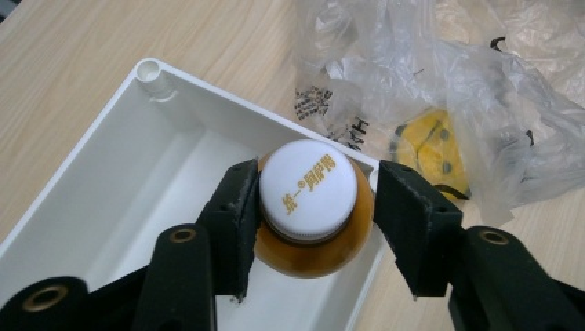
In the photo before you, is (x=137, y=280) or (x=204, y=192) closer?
(x=137, y=280)

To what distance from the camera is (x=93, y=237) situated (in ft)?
0.756

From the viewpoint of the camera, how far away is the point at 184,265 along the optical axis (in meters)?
0.057

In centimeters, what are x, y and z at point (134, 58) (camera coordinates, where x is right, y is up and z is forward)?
(-16.1, 10.9, 30.2)

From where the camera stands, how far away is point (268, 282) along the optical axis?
238 mm

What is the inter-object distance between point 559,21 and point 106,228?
461 mm

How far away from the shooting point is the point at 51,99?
0.292 m

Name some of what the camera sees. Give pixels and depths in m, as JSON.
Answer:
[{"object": "orange bottle", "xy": [313, 251], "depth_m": 0.098}, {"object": "white tray", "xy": [109, 159], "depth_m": 0.213}, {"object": "white cap", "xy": [308, 188], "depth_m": 0.088}]

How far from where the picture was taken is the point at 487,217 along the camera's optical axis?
20.9 centimetres

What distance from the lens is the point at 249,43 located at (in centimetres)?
30.3

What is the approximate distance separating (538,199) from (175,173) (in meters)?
0.271

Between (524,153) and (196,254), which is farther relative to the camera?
(524,153)

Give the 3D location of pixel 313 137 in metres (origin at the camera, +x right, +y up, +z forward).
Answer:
(0.013, 0.018, 0.187)

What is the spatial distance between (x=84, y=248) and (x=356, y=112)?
24.0 cm

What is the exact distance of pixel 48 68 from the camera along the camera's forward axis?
0.302 metres

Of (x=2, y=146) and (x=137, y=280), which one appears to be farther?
(x=2, y=146)

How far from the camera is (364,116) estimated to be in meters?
0.250

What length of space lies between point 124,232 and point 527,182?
30.7cm
